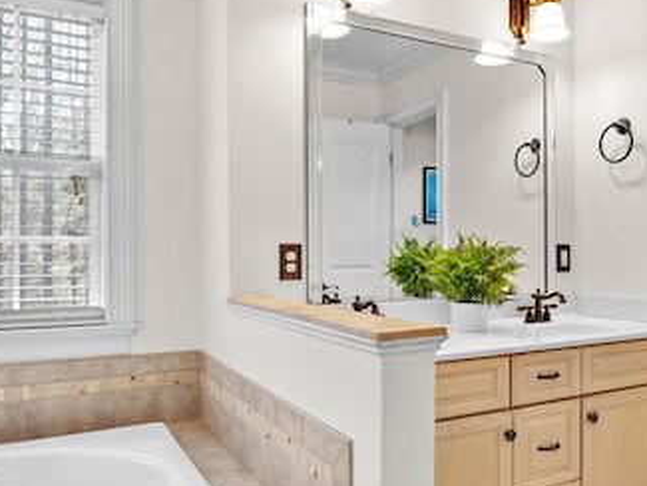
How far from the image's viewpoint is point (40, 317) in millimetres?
2387

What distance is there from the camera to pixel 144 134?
2501 millimetres

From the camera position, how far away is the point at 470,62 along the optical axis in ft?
8.56

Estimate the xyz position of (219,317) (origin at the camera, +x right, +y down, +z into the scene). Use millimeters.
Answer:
(-366, 266, 2375)

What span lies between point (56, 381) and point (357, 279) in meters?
1.13

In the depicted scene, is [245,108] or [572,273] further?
[572,273]

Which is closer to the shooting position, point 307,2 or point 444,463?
point 444,463

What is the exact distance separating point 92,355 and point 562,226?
2.01 metres

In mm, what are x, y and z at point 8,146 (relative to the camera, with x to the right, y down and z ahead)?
(-1105, -345, 2365)

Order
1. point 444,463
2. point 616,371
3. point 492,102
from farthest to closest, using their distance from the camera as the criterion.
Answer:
point 492,102, point 616,371, point 444,463

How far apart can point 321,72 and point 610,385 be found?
149cm

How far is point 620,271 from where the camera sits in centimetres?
266

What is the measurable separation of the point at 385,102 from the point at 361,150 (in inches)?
8.4

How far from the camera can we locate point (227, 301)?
223 cm

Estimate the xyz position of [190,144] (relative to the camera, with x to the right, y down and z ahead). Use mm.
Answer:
(-516, -390, 2568)

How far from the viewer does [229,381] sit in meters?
2.27

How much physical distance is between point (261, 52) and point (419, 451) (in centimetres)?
145

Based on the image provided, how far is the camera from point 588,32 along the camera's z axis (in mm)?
2789

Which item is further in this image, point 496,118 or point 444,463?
point 496,118

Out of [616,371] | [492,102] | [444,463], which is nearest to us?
[444,463]

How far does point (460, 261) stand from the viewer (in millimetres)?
2371

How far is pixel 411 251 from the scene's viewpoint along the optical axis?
2.52m

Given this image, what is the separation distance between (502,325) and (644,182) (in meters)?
0.83
